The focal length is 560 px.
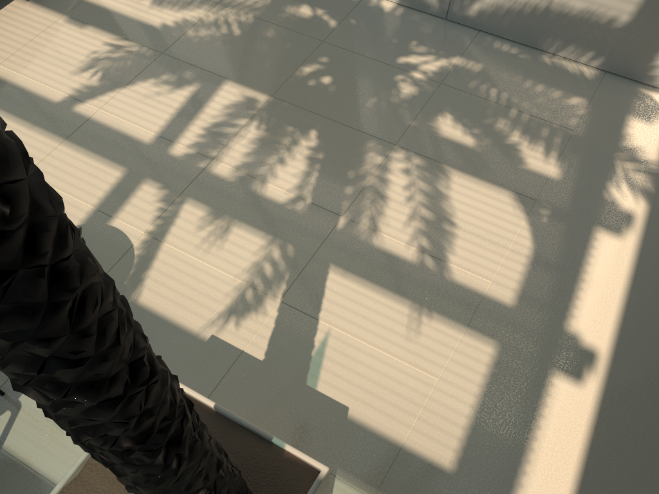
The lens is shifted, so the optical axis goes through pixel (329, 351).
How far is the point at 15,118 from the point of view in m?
4.51

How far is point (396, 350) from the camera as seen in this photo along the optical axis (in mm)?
3480

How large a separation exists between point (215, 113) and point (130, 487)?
3.74 meters

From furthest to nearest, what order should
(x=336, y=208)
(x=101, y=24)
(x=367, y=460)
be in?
(x=101, y=24) → (x=336, y=208) → (x=367, y=460)

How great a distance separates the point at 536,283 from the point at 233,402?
211 centimetres

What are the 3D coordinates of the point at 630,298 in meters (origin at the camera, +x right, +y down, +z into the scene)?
(1.95, -0.34, 3.63)

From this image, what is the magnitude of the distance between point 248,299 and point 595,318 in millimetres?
2227

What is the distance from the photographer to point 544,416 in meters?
3.26

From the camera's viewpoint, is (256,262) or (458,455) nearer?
(458,455)

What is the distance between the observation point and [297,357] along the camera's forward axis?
3.47 metres

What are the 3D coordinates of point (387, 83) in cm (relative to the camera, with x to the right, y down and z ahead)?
(48, -222, 465)

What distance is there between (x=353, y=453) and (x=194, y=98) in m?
3.25

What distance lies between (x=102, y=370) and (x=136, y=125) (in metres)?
4.04

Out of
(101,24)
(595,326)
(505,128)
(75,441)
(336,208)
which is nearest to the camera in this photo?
(75,441)

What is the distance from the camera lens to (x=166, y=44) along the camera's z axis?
16.1 ft

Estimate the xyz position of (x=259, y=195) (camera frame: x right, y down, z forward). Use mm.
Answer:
(-513, -1133, 4088)

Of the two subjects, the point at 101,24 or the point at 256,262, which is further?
the point at 101,24

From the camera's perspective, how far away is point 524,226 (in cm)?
392

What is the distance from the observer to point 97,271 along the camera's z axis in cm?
94

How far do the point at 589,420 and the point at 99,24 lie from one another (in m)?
5.24

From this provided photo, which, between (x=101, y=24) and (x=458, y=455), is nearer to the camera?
(x=458, y=455)

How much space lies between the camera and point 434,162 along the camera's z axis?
4.22m

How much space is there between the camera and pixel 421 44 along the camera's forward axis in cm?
487
